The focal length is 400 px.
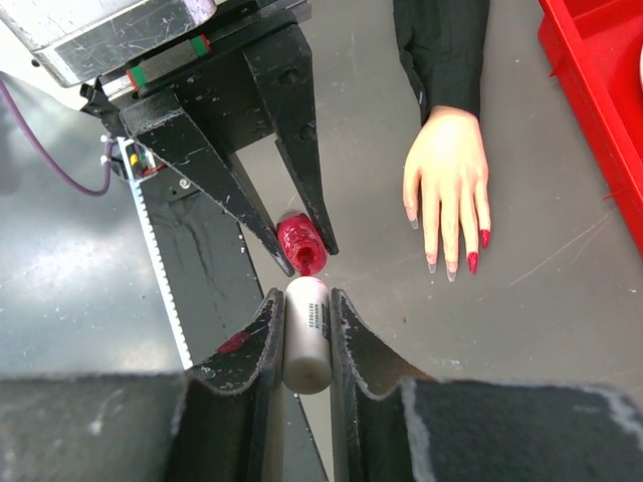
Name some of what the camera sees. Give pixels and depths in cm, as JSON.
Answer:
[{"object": "white brush cap", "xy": [307, 336], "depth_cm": 11.6}, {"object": "nails", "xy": [472, 261], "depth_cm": 41.8}]

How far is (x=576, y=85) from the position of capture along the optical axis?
0.392 metres

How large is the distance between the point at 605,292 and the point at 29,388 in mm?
489

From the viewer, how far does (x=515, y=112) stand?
1.442 ft

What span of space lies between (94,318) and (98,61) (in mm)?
528

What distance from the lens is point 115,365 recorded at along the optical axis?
51.3 cm

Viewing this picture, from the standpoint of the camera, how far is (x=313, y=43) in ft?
1.644

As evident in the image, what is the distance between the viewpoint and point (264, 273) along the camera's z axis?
1.589ft

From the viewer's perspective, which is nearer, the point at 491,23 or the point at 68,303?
the point at 491,23

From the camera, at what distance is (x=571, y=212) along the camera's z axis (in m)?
0.417

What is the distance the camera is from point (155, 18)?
8.5cm

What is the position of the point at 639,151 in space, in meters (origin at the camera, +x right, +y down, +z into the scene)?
(0.333, -0.098, 0.407)

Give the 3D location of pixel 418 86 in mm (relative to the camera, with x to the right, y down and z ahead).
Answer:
(108, -176, 438)

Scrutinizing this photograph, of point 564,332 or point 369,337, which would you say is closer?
point 369,337

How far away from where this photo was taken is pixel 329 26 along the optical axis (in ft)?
1.636

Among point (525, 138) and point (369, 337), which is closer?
point (369, 337)

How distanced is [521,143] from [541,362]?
23.8cm

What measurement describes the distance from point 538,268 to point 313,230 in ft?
1.073
